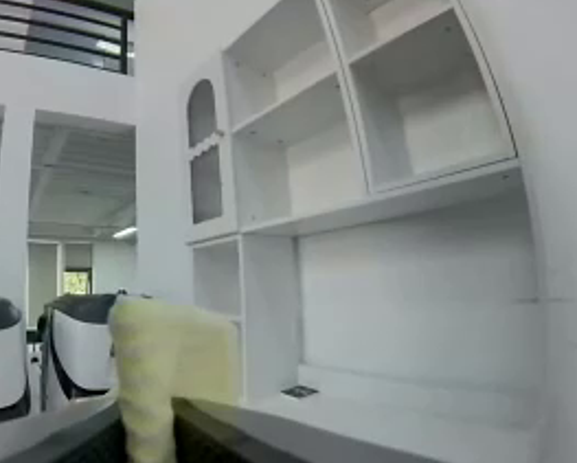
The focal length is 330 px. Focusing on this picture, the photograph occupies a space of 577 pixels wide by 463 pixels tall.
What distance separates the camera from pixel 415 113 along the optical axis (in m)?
0.90

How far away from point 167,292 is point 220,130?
44.41 inches

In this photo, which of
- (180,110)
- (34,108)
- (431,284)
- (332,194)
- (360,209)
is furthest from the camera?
(34,108)

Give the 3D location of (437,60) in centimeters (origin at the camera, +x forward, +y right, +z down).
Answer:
(77.0, 37.1, -39.0)

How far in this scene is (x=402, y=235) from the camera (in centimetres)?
94.1

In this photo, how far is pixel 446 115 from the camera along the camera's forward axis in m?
0.85

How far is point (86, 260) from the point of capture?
3687mm

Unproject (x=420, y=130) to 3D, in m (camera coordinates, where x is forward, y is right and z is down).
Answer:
(0.895, 0.353, -0.257)

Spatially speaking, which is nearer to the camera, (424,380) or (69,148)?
(424,380)

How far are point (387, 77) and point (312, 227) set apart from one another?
1.423 ft

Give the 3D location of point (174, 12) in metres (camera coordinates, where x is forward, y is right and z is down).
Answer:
(1.919, -0.655, -1.497)

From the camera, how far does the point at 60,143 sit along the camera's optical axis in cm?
238.7

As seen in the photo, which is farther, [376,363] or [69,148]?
[69,148]

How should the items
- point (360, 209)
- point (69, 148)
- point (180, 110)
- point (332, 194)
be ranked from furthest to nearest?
point (69, 148)
point (180, 110)
point (332, 194)
point (360, 209)

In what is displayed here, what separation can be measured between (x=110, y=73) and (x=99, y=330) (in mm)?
2025

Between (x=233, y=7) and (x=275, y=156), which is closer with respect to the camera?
(x=275, y=156)

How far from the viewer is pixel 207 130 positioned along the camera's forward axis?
3.609 ft

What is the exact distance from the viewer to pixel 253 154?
1080 millimetres

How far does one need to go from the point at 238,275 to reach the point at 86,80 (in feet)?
6.42

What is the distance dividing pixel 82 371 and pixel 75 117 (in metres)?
1.79

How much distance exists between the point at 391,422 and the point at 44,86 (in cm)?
260.6

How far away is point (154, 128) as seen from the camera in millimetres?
2038

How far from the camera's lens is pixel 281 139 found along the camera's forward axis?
1.13 m
